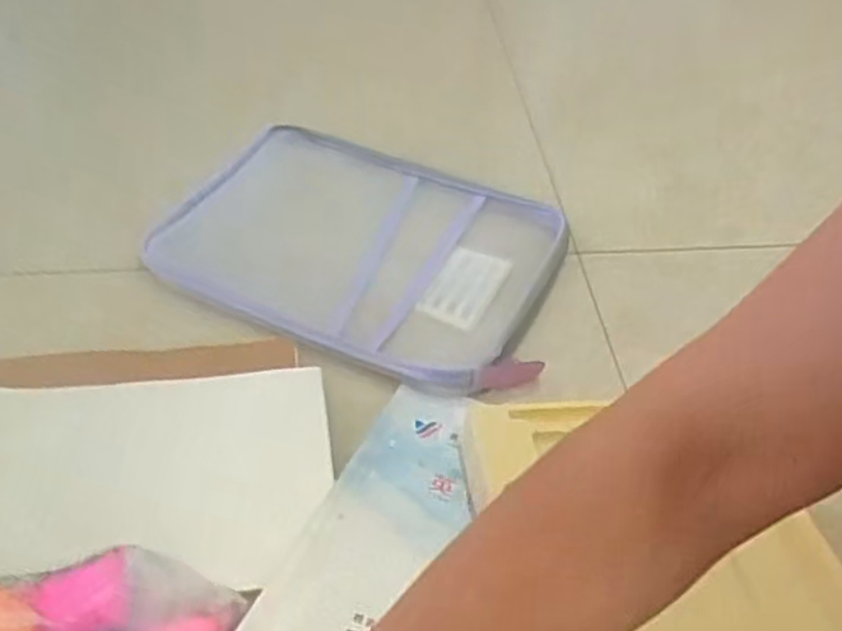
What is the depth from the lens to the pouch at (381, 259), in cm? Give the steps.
Edge pixels: (145, 239), (540, 366)
True size across the view ≈ 37.8 cm
Apparent size = √((540 − 145)² + (366 − 239)²) = 415 px
Focal length ≈ 790 px
Depth = focal length × true size / apparent size = 790 × 37.8 / 415 = 72.0 cm
